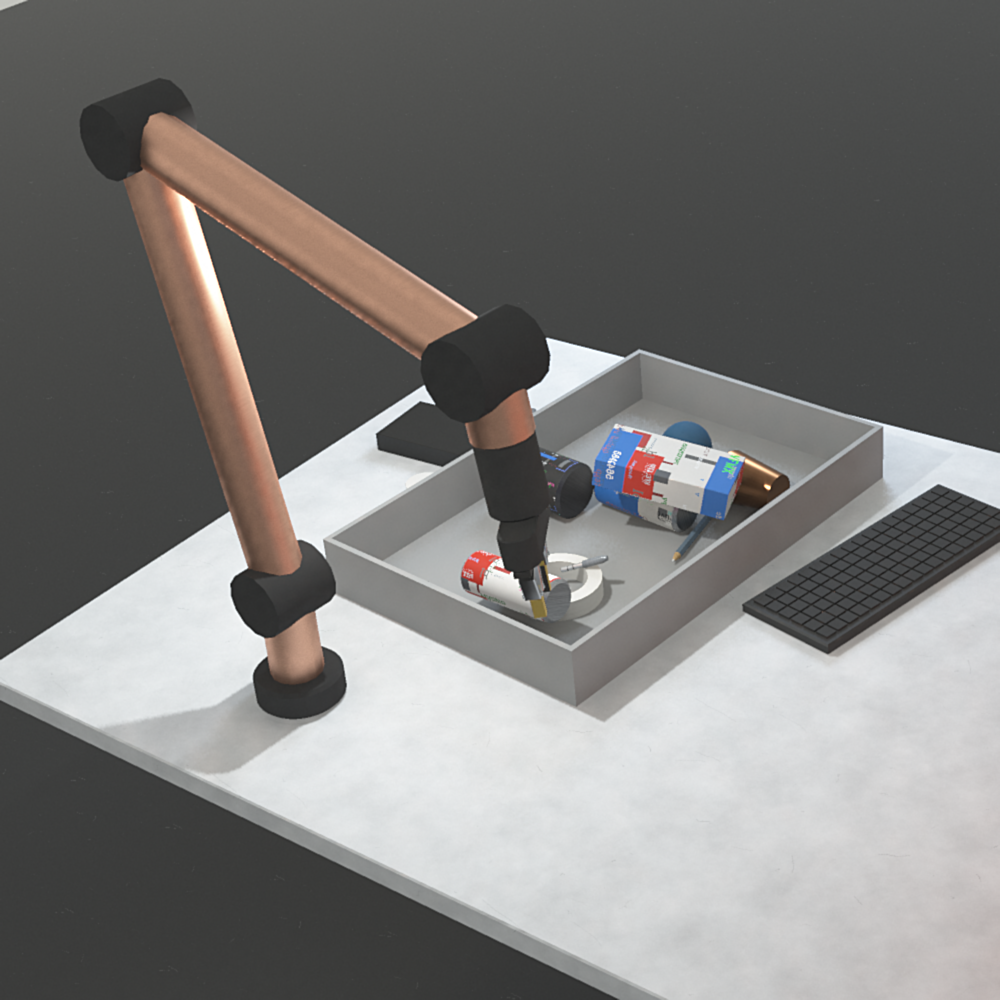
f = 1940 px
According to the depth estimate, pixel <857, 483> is 2.45 meters from the camera.
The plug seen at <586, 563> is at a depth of 2.31 meters.
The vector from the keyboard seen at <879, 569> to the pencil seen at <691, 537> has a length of 0.24 meters.
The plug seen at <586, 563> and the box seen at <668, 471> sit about 0.15 meters from each other.
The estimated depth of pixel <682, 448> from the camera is 2.39 meters.
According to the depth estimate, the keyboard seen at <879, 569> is 2.28 meters from the camera.
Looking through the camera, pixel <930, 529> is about 2.35 meters away.
